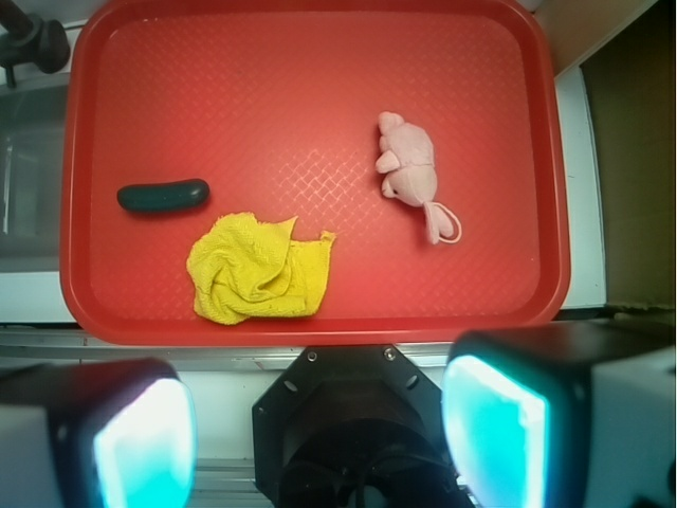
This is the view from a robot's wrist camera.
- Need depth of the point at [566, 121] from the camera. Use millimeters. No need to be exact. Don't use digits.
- two hundred ninety millimetres
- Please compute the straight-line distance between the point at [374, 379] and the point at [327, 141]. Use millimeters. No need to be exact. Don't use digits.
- one hundred ninety millimetres
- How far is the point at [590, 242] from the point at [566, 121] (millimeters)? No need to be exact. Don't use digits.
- one hundred eight millimetres
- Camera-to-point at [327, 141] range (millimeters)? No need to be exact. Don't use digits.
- two hundred eighty-three millimetres
